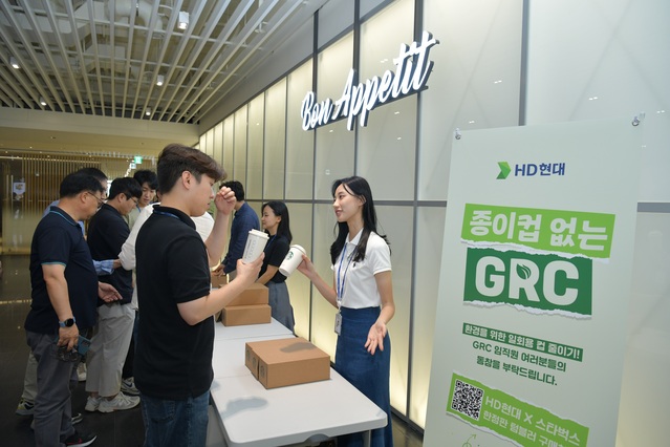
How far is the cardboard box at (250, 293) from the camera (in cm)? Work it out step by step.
Opposite edges: (228, 304), (268, 302)
Real size ~ 27.5 cm
Size in the image = sqrt((268 - 228)**2 + (304 - 302)**2) = 40 px
Focal length ~ 480 px
Depth = focal length * real size / size in the image = 480 * 27.5 / 40 = 330.0 cm
